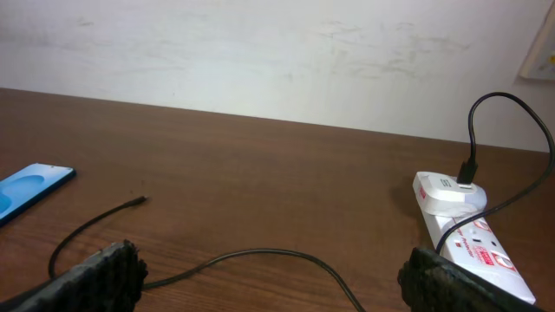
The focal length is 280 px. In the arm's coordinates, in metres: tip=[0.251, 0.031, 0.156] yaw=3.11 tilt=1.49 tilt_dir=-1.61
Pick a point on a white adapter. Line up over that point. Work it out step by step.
White adapter: pixel (452, 202)
Going straight down, the gripper lands: below the image
Offset right in the image ~ 0.207 m
Offset up in the image ~ 0.190 m
Image right, in the arm's axes = (cos(yaw), sin(yaw)) = (cos(3.11), sin(3.11)) = (-1.000, 0.032)
Image up, in the arm's axes = (-sin(yaw), cos(yaw)) = (-0.032, -1.000)
Move = offset right * image right + offset up * image up = 0.207 * (-1.000, 0.032) + 0.190 * (-0.032, -1.000) = (-0.213, -0.183) m
New position = tip + move = (0.251, 0.031) + (-0.213, -0.183) = (0.038, -0.152) m
Distance to move = sqrt((-0.213)**2 + (-0.183)**2) = 0.281 m
Already lined up (within 0.02 m)? 0.281 >= 0.02, so no
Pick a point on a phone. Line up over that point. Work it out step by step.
Phone: pixel (29, 185)
Going straight down, the gripper lands: below the image
Offset right in the image ~ -0.327 m
Offset up in the image ~ 0.240 m
Image right, in the arm's axes = (cos(yaw), sin(yaw)) = (cos(3.11), sin(3.11)) = (-1.000, 0.032)
Image up, in the arm's axes = (-sin(yaw), cos(yaw)) = (-0.032, -1.000)
Move = offset right * image right + offset up * image up = -0.327 * (-1.000, 0.032) + 0.240 * (-0.032, -1.000) = (0.319, -0.250) m
New position = tip + move = (0.251, 0.031) + (0.319, -0.250) = (0.570, -0.219) m
Distance to move = sqrt(0.319**2 + (-0.250)**2) = 0.405 m
Already lined up (within 0.02 m)? 0.405 >= 0.02, so no
